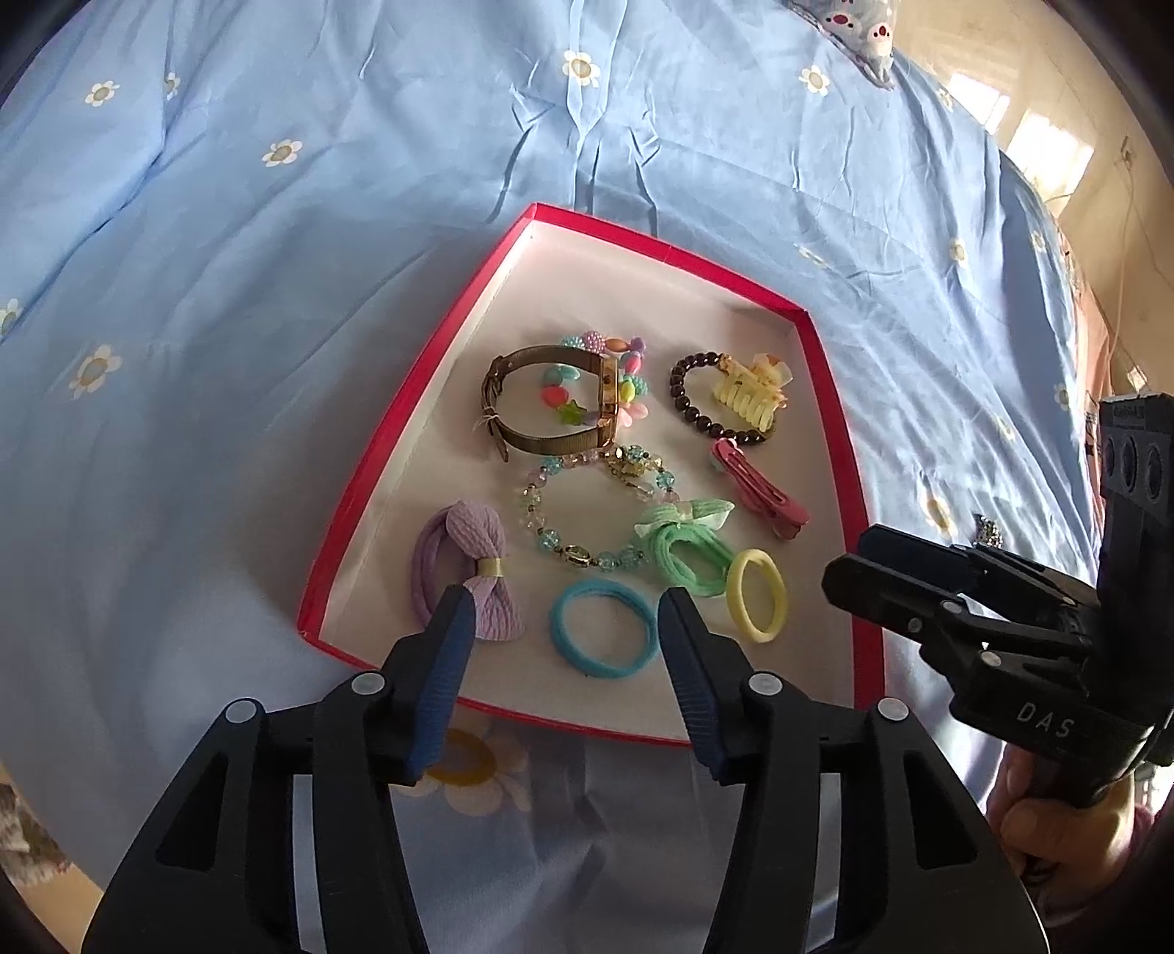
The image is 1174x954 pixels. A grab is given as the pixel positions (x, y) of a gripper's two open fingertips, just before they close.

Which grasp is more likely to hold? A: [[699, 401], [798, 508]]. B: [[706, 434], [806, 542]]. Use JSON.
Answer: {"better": "B", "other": "slips"}

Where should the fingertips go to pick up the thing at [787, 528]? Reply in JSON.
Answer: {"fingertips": [[735, 509], [770, 475]]}

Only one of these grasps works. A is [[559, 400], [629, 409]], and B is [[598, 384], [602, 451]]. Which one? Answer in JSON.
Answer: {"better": "A", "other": "finger_hits_object"}

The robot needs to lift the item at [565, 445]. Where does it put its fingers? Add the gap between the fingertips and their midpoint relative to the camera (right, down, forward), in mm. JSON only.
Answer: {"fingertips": [[560, 399], [640, 432]], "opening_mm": 37, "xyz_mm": [15, -28, 192]}

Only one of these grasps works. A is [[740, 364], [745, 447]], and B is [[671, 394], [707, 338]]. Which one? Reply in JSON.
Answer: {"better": "A", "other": "slips"}

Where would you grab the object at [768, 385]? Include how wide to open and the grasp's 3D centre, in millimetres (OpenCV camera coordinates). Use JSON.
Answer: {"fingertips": [[707, 342], [790, 445]], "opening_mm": 75, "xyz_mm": [100, -50, 231]}

